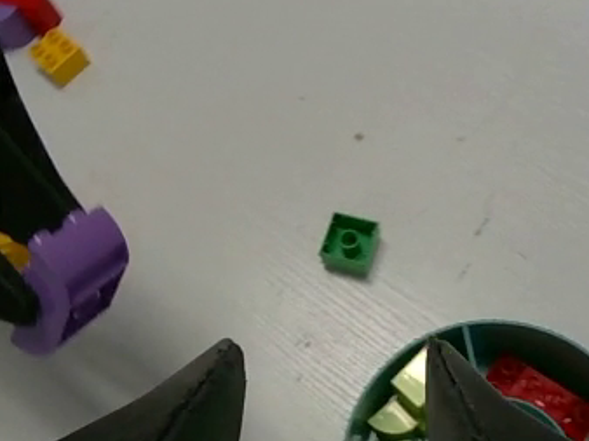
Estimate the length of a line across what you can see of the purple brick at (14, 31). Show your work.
Actual span ~ 3.3 cm
Edge pixels: (6, 5), (20, 47)
Span in pixels = sqrt((20 - 6)**2 + (47 - 5)**2) = 44 px
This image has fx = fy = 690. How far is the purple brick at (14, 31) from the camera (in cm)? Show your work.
Distance from the camera = focal length * actual span / span in pixels = 690 * 3.3 / 44 = 51.8 cm
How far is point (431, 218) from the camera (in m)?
0.47
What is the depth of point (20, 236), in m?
0.28
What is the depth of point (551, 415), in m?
0.37
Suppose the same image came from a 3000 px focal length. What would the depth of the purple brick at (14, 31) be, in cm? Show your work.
Distance from the camera = focal length * actual span / span in pixels = 3000 * 3.3 / 44 = 225.0 cm
